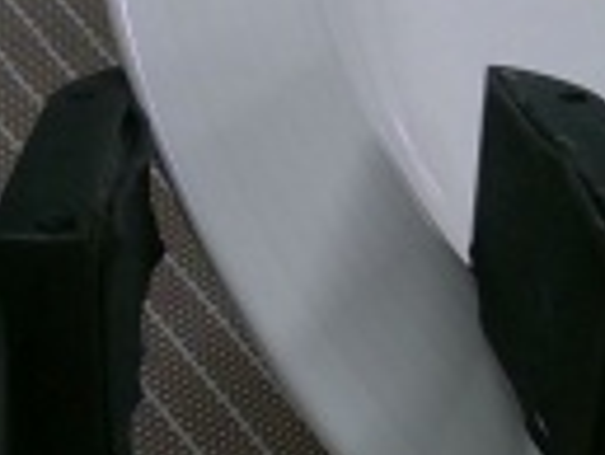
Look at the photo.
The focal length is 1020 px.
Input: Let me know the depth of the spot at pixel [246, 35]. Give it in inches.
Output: 3.8 in.
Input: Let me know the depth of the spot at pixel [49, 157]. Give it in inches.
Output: 3.3 in.
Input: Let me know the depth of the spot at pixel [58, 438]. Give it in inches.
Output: 3.1 in.
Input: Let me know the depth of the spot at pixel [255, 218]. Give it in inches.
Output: 3.6 in.
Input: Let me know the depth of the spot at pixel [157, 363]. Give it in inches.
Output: 9.0 in.
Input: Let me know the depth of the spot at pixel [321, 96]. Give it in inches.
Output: 3.9 in.
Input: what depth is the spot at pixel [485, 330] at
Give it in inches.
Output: 3.8 in.
